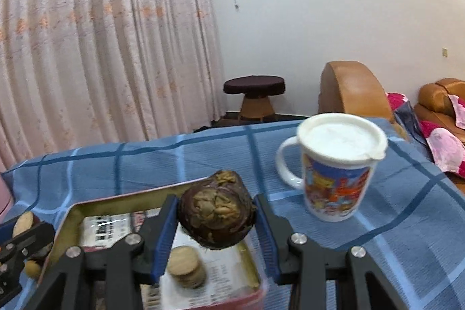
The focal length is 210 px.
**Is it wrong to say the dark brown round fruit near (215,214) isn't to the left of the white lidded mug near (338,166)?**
Yes

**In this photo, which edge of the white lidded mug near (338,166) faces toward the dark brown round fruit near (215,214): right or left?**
Left

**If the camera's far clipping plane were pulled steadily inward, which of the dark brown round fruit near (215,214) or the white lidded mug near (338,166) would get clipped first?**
The white lidded mug

